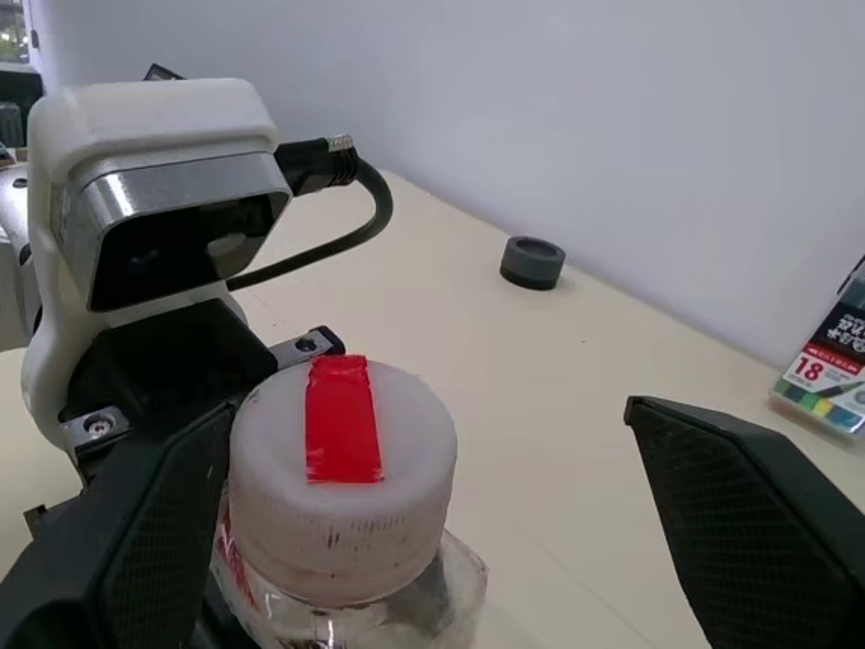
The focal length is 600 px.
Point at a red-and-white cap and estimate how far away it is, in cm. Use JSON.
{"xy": [340, 468], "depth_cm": 10.0}
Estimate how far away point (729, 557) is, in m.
0.08
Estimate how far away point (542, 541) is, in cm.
32.7
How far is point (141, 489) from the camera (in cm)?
6.9
